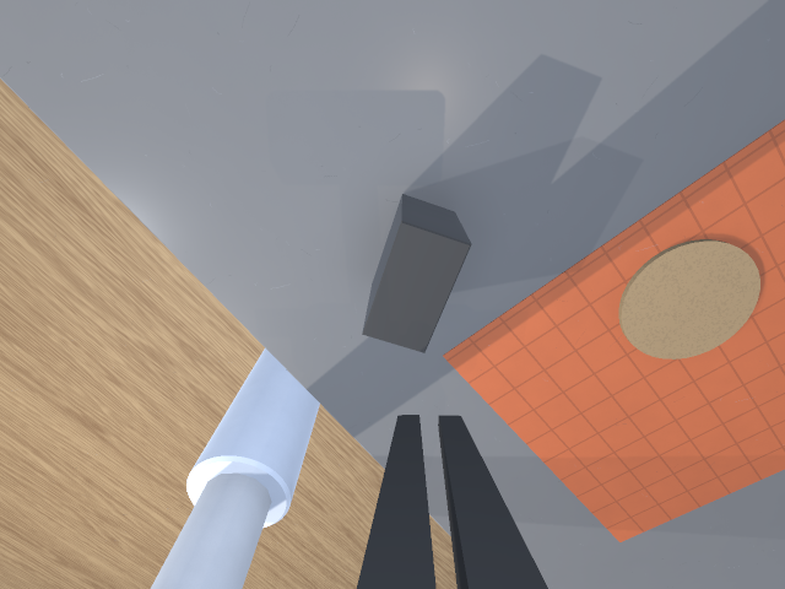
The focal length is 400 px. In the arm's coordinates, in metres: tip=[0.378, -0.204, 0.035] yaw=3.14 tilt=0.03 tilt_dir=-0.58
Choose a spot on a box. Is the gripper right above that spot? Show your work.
Box: pixel (415, 274)
Going straight down, the gripper lands at: (418, 289)
Gap right in the image ≈ -0.002 m
Gap up in the image ≈ 0.008 m
Image right, in the arm's axes = (cos(yaw), sin(yaw)) = (cos(3.14), sin(3.14)) = (-1.000, 0.002)
Image up, in the arm's axes = (-sin(yaw), cos(yaw)) = (-0.002, -1.000)
Move = gap right × image right + gap up × image up = -0.002 × (-1.000, 0.002) + 0.008 × (-0.002, -1.000) = (0.002, -0.008) m
Goal = tip + move = (0.378, -0.204) + (0.002, -0.008) = (0.380, -0.212) m
Distance to move = √(0.002² + (-0.008)²) = 0.008 m
Lined up (within 0.02 m)? 0.008 < 0.02, so yes
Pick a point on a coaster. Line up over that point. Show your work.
Coaster: pixel (689, 298)
Going straight down, the gripper lands at: (418, 289)
Gap right in the image ≈ 0.187 m
Gap up in the image ≈ -0.034 m
Image right, in the arm's axes = (cos(yaw), sin(yaw)) = (cos(3.14), sin(3.14)) = (-1.000, 0.002)
Image up, in the arm's axes = (-sin(yaw), cos(yaw)) = (-0.002, -1.000)
Move = gap right × image right + gap up × image up = 0.187 × (-1.000, 0.002) + (-0.034) × (-0.002, -1.000) = (-0.187, 0.034) m
Goal = tip + move = (0.378, -0.204) + (-0.187, 0.034) = (0.191, -0.170) m
Distance to move = √((-0.187)² + 0.034²) = 0.190 m
Lined up before the move (within 0.02 m)? 0.190 ≥ 0.02, so no
